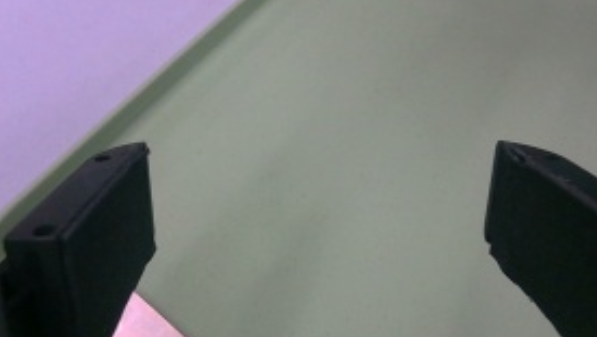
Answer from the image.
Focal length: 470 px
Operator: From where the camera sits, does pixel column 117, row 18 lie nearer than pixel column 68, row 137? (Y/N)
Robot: N.
